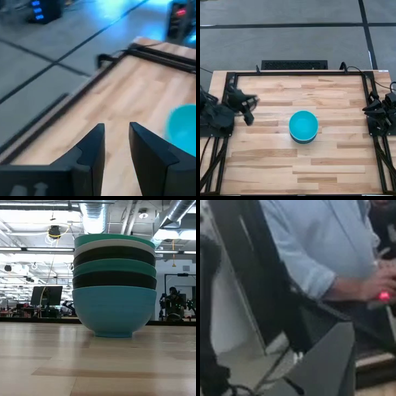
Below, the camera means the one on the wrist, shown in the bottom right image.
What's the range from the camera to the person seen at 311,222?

It's roughly 134.8 centimetres from the lens.

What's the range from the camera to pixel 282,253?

It's roughly 135.2 centimetres from the lens.

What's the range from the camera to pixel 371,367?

It's roughly 92.5 centimetres from the lens.

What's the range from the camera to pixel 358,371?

It's roughly 93.6 centimetres from the lens.

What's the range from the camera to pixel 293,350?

It's roughly 90.8 centimetres from the lens.

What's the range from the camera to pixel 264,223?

It's roughly 84.4 centimetres from the lens.

